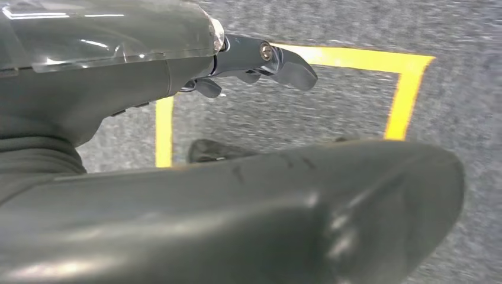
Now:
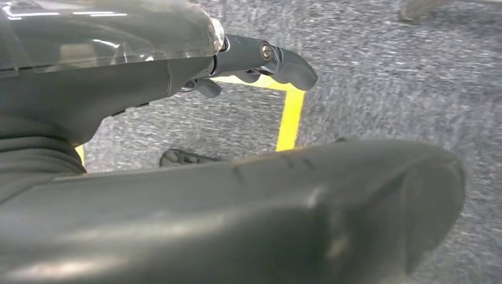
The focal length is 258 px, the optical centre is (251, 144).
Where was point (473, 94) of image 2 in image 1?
out of view
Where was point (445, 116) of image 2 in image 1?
out of view
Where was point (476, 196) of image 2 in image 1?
out of view
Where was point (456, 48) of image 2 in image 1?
out of view
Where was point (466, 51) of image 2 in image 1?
out of view
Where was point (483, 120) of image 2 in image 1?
out of view
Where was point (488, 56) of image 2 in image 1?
out of view
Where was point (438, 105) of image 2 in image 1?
out of view
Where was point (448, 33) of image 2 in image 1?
out of view
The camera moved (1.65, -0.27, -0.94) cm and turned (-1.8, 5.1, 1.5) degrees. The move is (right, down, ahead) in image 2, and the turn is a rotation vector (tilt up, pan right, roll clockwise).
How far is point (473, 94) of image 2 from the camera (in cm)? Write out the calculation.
Match in image 1: out of view, so can't triangulate
Depth ~ 17.6 cm
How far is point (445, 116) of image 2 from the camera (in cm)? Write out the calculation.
Match in image 1: out of view, so can't triangulate
Depth ~ 18.3 cm
